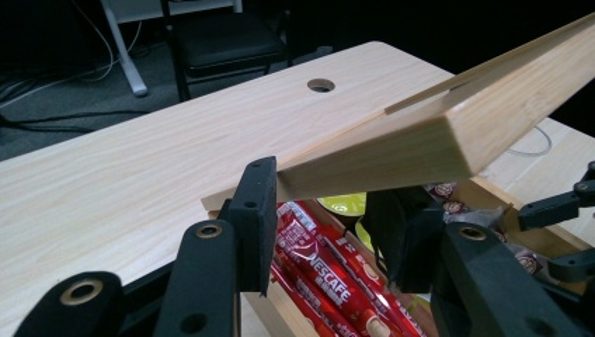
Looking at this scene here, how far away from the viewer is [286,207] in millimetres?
253

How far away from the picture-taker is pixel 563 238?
24.6 centimetres

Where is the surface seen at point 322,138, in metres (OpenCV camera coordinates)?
(0.035, -0.043, 0.437)

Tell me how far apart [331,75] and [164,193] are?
14.62 inches

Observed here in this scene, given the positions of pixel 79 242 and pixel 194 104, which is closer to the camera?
pixel 79 242

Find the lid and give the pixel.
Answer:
[421, 138]

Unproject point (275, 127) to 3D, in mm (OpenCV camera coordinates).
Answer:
(-32, -62, 452)

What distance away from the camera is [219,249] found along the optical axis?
0.065m

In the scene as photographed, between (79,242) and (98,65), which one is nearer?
(79,242)

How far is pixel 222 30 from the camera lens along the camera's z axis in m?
1.204

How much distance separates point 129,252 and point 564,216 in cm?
37.6

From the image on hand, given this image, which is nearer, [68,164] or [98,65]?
[68,164]

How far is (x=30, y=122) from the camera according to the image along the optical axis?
1.389m

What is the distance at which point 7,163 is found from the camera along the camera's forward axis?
0.376 m

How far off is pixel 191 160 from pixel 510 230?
358 mm

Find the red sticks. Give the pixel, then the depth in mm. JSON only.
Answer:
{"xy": [330, 270], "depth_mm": 209}

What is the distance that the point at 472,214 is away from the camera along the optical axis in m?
0.272

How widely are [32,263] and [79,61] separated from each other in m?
1.578

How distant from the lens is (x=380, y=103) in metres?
0.513
